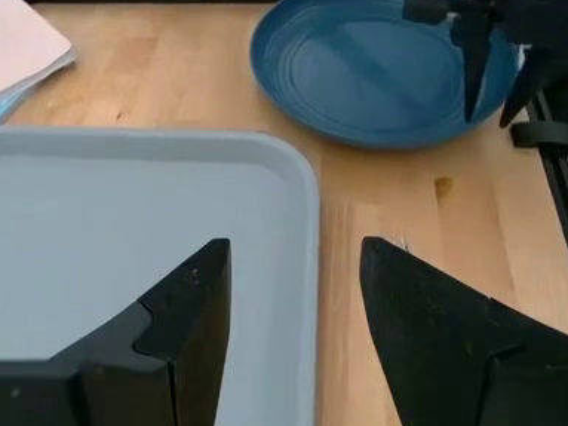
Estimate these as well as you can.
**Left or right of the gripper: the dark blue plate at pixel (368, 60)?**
right

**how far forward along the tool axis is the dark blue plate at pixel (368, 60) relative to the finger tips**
16.0 inches

